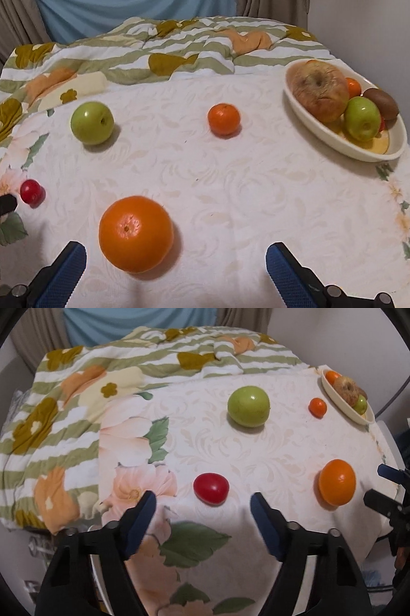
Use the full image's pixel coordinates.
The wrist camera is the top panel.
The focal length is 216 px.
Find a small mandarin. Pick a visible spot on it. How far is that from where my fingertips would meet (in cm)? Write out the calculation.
Where the fingertips would meet: at (176, 243), depth ≈ 12.9 cm
Small mandarin: at (223, 119), depth ≈ 21.3 cm
Forward = object depth - fingertip depth = 21.3 - 12.9 = 8.4 cm
Right of the fingertips ≈ 5.0 cm
Down from the fingertips ≈ -10.3 cm
Distance = sqrt(forward^2 + right^2 + down^2) = sqrt(8.4^2 + 5.0^2 + (-10.3)^2) = 14.2 cm
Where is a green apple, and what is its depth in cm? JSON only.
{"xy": [92, 123], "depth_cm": 22.5}
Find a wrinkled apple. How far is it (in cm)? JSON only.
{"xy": [320, 90], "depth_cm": 17.1}
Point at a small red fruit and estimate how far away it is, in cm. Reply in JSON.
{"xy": [31, 191], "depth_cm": 21.5}
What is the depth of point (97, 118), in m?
0.226
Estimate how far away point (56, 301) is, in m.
0.070
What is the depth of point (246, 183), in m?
0.196
